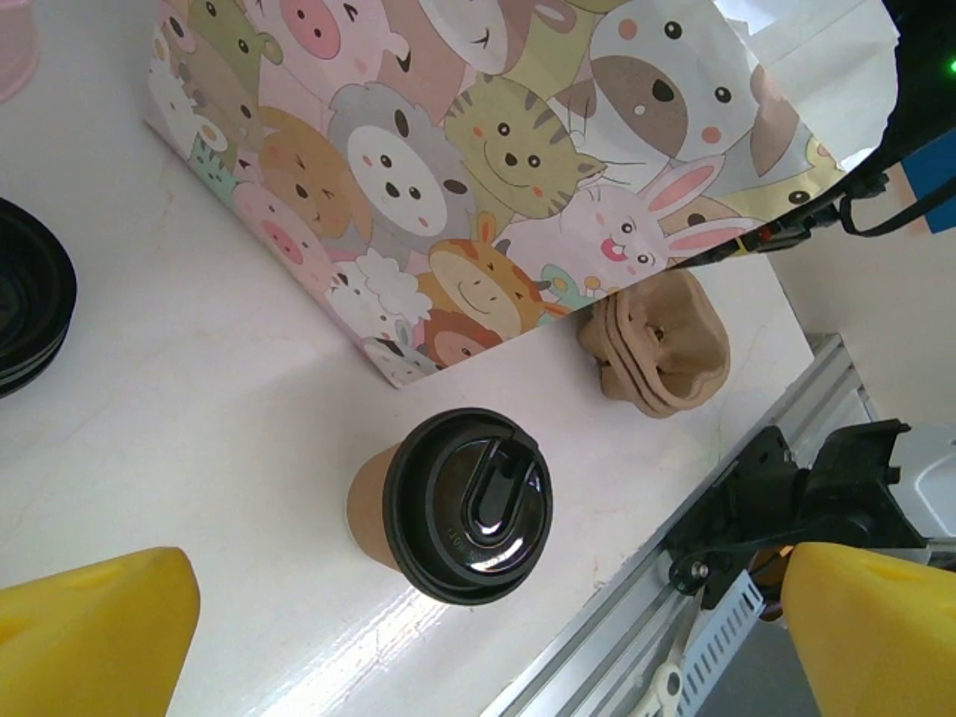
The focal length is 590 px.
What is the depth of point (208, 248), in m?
0.32
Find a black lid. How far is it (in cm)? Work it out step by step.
Position in the image: (466, 508)
Endpoints: (468, 408), (468, 604)
Size in the image = 604 - 408 = 196 px
True size ≈ 8.6 cm
Distance from the camera = focal length · true size / size in the image = 590 · 8.6 / 196 = 25.9 cm
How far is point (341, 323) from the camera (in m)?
0.34
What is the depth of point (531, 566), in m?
0.27
